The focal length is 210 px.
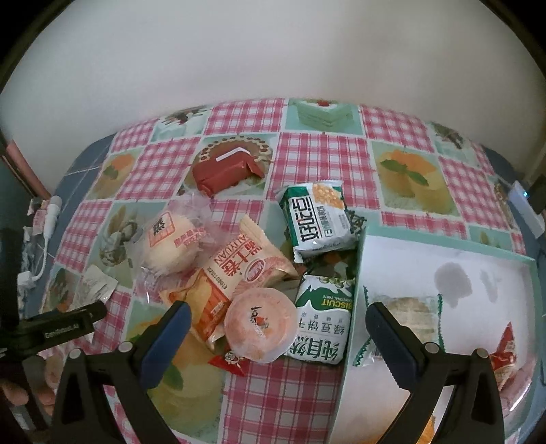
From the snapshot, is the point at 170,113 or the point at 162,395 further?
the point at 170,113

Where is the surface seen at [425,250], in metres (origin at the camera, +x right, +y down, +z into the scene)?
(0.141, 0.009, 0.164)

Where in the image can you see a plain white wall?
(273, 51)

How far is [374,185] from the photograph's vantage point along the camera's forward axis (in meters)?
0.22

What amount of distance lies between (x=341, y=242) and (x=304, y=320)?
0.07 metres

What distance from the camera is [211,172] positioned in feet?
0.70

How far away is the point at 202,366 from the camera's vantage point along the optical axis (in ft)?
0.47

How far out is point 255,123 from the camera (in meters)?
0.28

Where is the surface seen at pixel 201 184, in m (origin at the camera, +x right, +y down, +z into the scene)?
(-0.080, -0.060, 0.210)

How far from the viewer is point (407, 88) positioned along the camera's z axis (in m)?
0.25

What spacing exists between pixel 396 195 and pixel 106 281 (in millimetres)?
356

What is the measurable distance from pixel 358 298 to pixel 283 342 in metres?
0.06

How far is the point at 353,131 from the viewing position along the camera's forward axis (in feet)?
0.85

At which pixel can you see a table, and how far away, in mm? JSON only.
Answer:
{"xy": [284, 401], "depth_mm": 126}

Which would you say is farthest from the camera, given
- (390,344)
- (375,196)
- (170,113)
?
(170,113)

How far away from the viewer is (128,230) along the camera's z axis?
0.22 meters

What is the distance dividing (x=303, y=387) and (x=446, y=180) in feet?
1.00

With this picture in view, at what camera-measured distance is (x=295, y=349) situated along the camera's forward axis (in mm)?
126

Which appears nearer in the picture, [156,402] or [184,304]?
[184,304]
